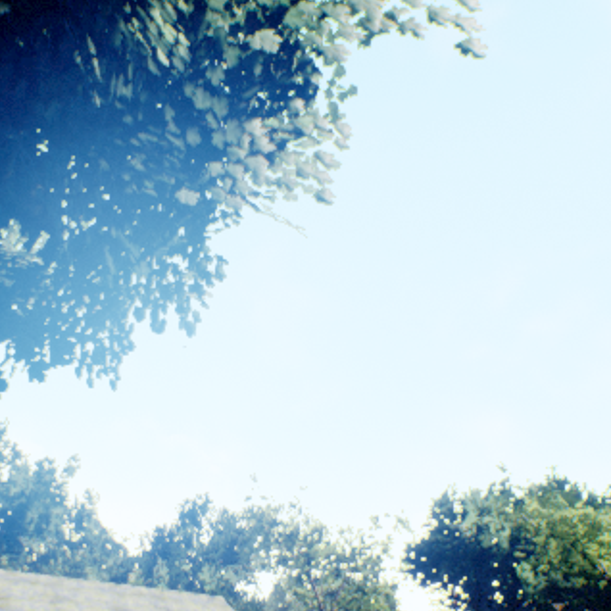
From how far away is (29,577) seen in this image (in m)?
24.4

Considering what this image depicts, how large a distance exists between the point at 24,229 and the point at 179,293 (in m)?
4.48

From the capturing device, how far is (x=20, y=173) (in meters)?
12.3

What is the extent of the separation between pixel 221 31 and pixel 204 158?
14.3ft

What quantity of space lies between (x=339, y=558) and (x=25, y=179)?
204 feet

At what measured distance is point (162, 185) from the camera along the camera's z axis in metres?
10.6

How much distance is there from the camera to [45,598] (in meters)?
22.1

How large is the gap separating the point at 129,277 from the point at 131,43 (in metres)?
7.40

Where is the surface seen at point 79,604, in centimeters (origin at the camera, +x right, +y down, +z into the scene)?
(-901, 1187, 2229)

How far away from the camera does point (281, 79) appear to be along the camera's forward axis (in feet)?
39.7

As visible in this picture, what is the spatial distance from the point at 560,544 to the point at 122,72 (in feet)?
244

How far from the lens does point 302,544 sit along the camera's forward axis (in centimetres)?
6280

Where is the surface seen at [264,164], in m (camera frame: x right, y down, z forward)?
(-0.85, -2.49, 11.38)

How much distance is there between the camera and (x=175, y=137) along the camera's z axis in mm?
8341

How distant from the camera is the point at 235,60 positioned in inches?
338

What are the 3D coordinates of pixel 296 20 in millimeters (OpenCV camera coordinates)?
(-217, -3742, 8673)

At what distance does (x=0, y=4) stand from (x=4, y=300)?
10581 mm

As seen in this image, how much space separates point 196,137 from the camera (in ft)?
29.9
